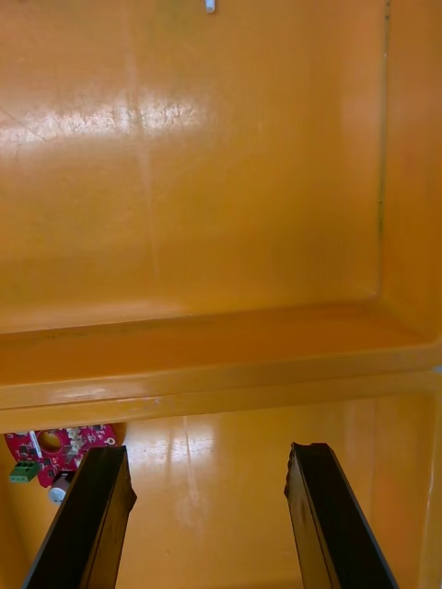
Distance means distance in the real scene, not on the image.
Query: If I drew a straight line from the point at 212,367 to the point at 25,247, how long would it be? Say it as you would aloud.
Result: fifteen centimetres
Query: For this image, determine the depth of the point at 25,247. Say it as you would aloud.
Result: twenty-four centimetres
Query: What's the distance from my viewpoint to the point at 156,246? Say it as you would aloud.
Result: twenty-four centimetres
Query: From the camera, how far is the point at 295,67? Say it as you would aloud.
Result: twenty-one centimetres
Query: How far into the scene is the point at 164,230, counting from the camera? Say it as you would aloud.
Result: twenty-four centimetres
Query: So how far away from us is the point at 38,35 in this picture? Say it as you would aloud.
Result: twenty-one centimetres
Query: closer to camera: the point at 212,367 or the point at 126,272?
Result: the point at 212,367
